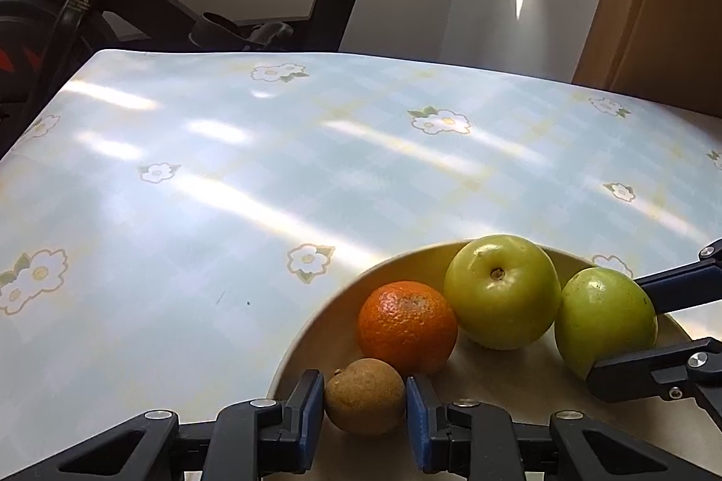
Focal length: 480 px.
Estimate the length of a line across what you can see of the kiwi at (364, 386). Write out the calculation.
True span ≈ 2.6 cm
Edge pixels: (364, 358), (364, 436)
Apparent span = 436 - 358 = 78 px
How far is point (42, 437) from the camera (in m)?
0.150
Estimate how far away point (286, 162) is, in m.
0.278
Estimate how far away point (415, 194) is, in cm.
27.0
